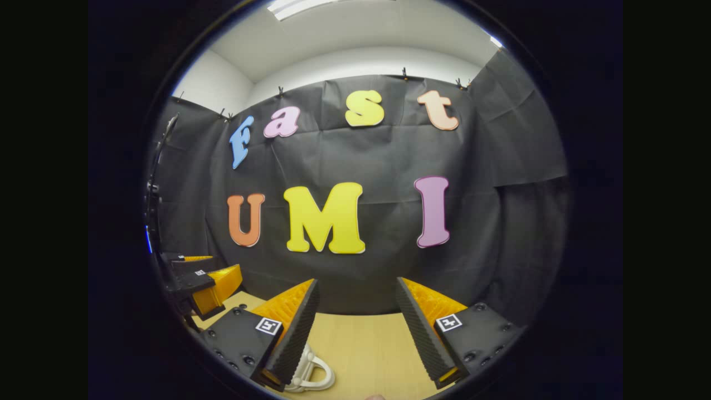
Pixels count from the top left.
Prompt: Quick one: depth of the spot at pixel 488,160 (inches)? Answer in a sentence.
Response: The spot at pixel 488,160 is at a depth of 31.1 in.

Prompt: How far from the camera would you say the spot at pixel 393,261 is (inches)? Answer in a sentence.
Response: The z-distance from the camera to the spot at pixel 393,261 is 29.5 in.

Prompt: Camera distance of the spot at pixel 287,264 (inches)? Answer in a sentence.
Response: The z-distance from the camera to the spot at pixel 287,264 is 32.3 in.

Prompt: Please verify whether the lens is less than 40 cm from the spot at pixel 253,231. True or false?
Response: False

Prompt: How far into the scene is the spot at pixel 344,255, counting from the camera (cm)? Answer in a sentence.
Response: Looking through the camera, the spot at pixel 344,255 is about 78.1 cm away.

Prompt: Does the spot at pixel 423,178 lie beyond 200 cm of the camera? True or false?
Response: False

